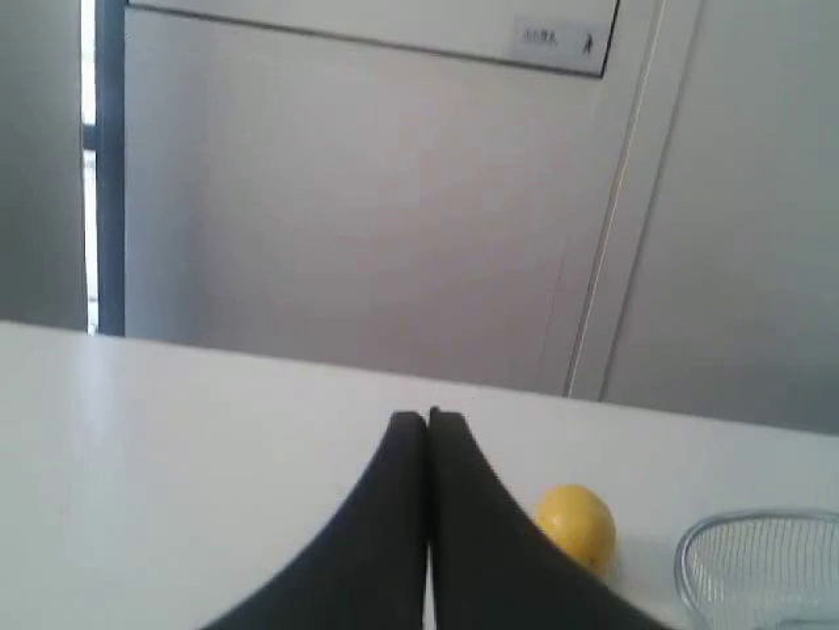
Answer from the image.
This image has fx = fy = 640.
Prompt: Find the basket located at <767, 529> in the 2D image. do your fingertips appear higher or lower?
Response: In the 2D image, the fingertips appear higher than the basket located at <767, 529>.

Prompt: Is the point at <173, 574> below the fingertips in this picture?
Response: Yes.

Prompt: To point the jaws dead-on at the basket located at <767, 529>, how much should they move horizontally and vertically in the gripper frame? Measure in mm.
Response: Go 241 mm to the right and 246 mm down.

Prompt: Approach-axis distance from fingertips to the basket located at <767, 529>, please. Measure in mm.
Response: About 265 mm, forward only.

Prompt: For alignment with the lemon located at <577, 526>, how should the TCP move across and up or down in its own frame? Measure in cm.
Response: Aligning the claw with the lemon located at <577, 526> in the gripper's own frame takes 10.7 cm to the right and 23.8 cm down.

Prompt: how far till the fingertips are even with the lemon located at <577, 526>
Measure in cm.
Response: 25.7 cm more.

